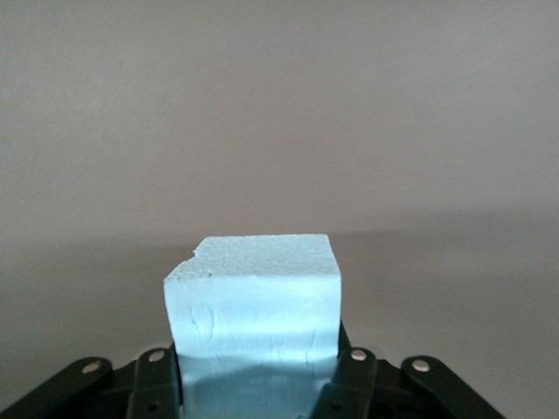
the spot at pixel [72, 336] depth (centimeters): 29.1
the spot at pixel [79, 117] depth (centimeters): 26.1
the spot at pixel [167, 319] depth (centimeters): 28.9
the spot at pixel [520, 247] depth (centimeters): 28.1
